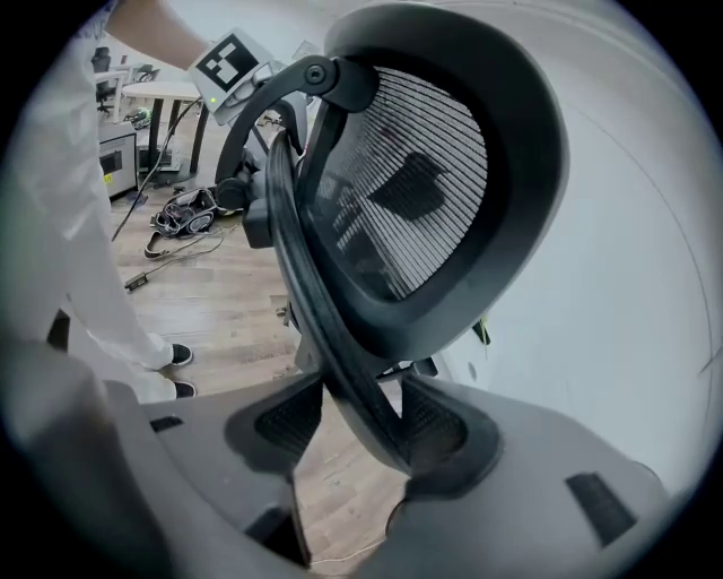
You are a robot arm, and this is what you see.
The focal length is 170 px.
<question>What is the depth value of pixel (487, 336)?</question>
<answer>approximately 27.7 in</answer>
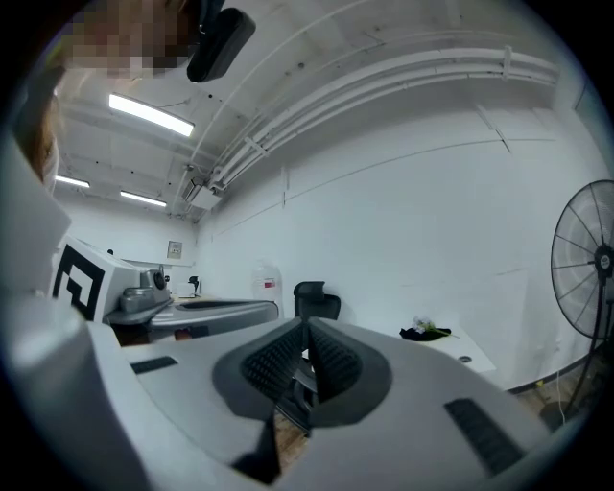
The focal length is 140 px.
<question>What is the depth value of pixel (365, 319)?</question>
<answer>approximately 41.5 in</answer>
